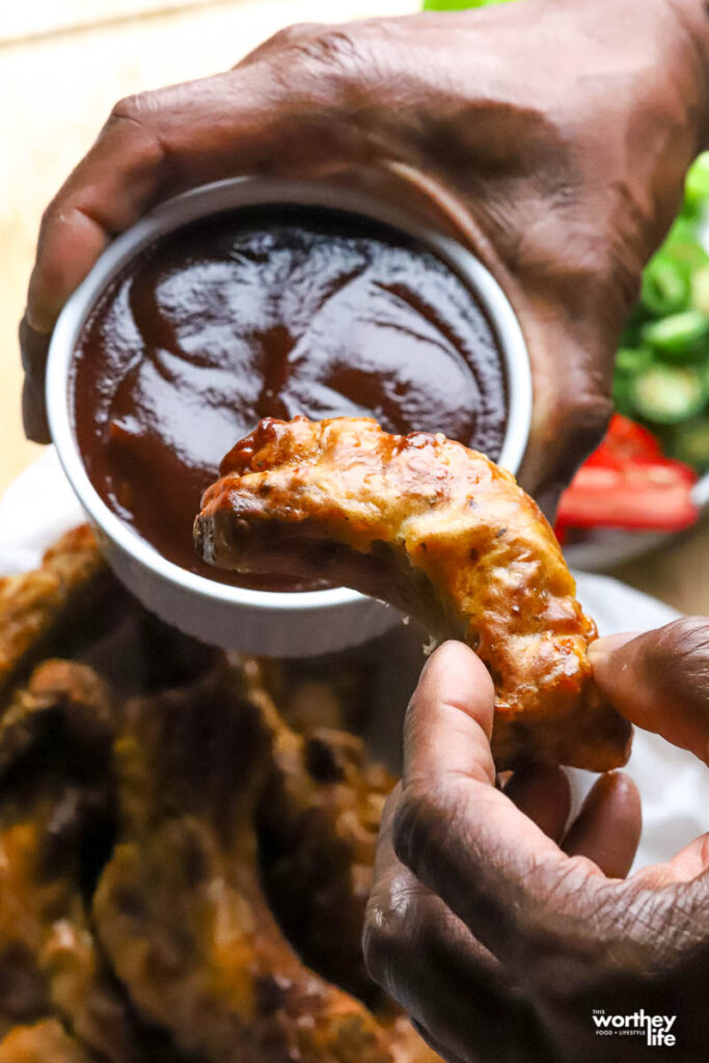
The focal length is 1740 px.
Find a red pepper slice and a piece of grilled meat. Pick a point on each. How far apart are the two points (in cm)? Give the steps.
Red pepper slice: pixel (629, 486), depth ≈ 47.7 cm
Piece of grilled meat: pixel (425, 565), depth ≈ 29.5 cm
Gap in the image plane ≈ 6.6 cm
Depth gap = 47.7 - 29.5 = 18.2 cm
Straight-line distance = sqrt(gap in the image plane^2 + depth gap^2) = sqrt(6.6^2 + 18.2^2) = 19.4 cm
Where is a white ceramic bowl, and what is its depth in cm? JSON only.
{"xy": [187, 587], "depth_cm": 33.9}
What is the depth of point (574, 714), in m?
0.298
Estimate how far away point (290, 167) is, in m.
0.385
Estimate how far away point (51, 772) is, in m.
0.401
